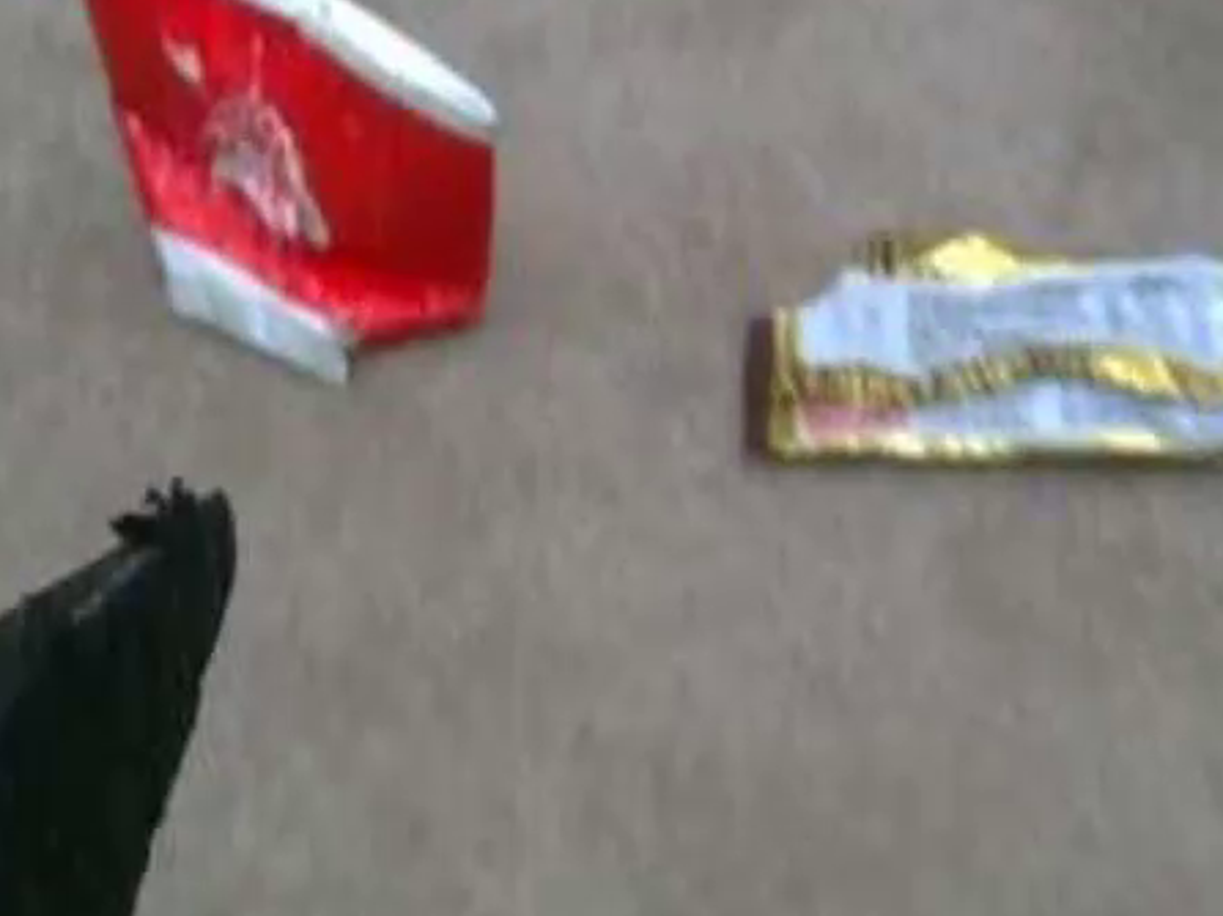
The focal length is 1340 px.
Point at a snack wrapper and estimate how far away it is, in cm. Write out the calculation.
Position in the image: (961, 346)
Opposite edges: (1093, 261), (1097, 456)
Apparent span = sqrt((1097 - 1093)**2 + (456 - 261)**2) = 195 px
Actual span ~ 5.7 cm
Depth = focal length * actual span / apparent span = 1340 * 5.7 / 195 = 39.2 cm
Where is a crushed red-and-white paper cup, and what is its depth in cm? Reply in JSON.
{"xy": [311, 154], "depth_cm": 40.1}
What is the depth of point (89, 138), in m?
0.498
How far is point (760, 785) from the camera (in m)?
0.339
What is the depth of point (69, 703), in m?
0.095
